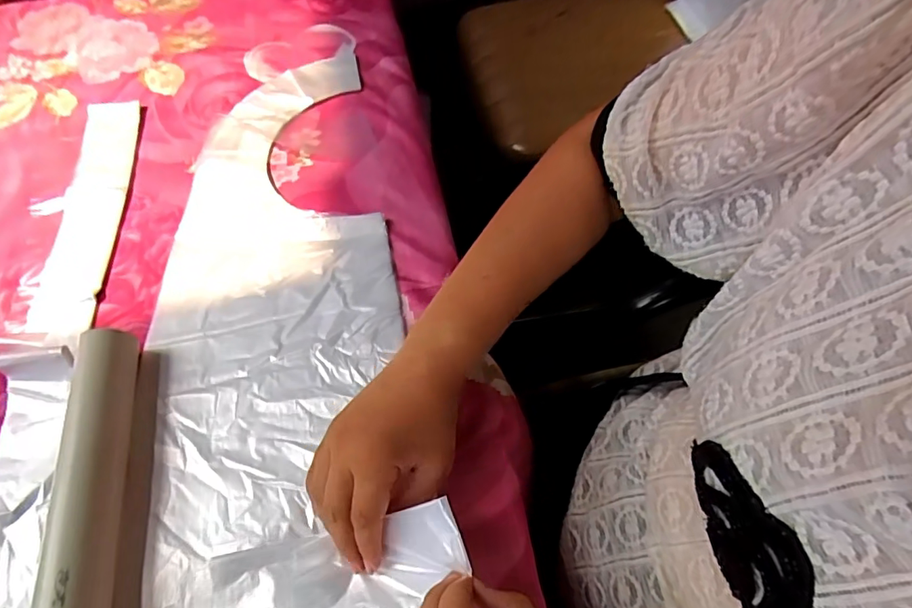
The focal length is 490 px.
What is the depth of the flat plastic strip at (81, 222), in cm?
46.1
